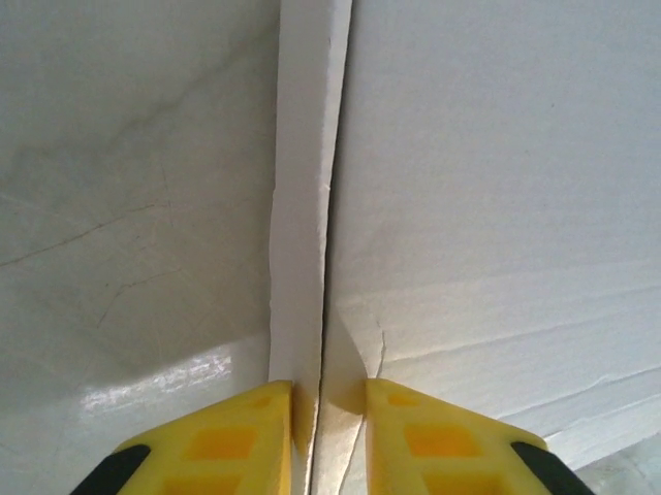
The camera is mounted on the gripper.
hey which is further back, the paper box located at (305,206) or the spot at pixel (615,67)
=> the spot at pixel (615,67)
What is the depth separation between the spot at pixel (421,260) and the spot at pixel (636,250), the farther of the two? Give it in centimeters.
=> ~5.7 cm
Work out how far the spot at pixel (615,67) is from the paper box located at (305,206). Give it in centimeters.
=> ~11.4 cm
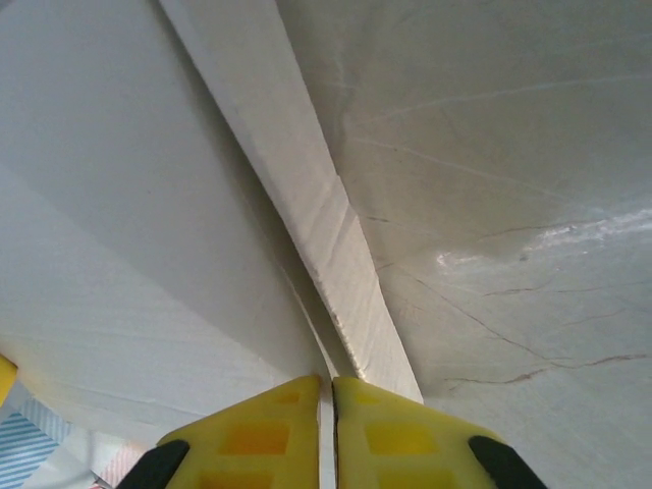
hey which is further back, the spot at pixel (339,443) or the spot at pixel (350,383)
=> the spot at pixel (350,383)
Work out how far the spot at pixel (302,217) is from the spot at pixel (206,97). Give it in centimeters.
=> ~3.5 cm
